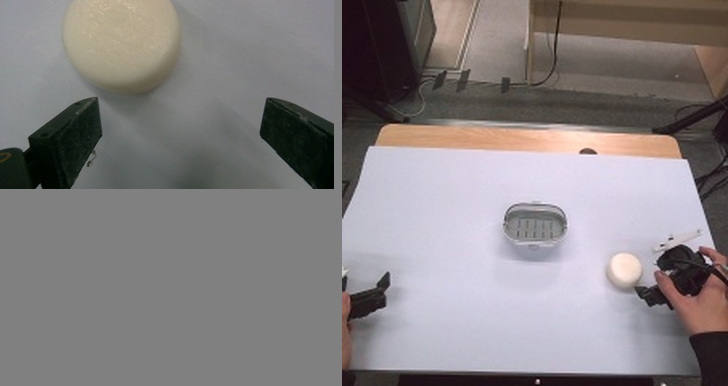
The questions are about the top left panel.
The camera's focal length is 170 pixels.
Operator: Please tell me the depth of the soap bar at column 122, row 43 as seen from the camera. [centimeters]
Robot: 8.5 centimeters
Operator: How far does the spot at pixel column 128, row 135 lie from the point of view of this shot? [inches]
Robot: 4.5 inches
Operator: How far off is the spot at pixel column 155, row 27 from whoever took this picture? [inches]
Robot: 3.4 inches
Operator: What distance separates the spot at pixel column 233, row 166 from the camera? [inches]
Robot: 4.4 inches
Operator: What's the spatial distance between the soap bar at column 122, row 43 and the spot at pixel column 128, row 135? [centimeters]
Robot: 6.0 centimeters
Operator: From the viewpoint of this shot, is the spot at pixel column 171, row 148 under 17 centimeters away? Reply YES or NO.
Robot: YES
